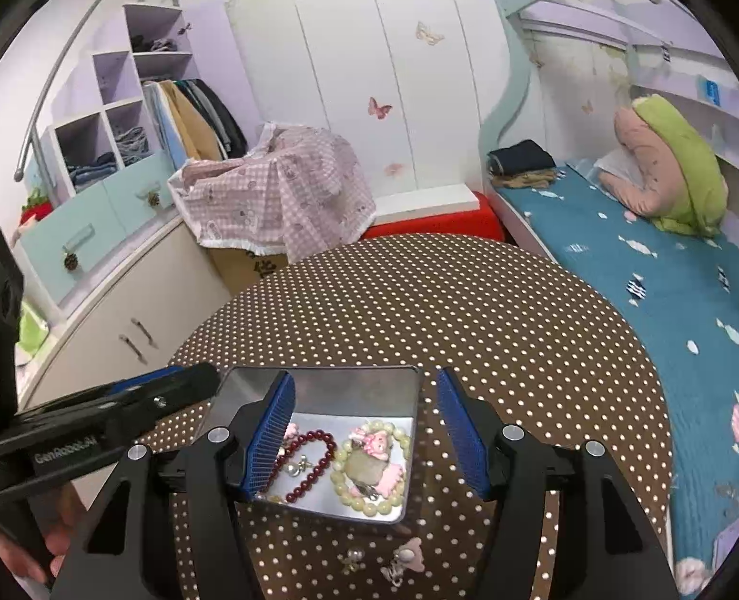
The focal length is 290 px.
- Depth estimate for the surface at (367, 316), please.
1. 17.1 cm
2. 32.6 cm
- 2
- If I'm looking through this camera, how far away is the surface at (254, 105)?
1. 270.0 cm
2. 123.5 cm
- 2
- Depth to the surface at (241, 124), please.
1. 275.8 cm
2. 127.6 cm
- 2
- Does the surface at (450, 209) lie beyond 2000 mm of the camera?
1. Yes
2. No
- 2
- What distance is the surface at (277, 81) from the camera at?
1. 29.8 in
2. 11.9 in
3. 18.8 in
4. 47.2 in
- 4
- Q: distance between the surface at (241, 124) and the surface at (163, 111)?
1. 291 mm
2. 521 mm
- 2
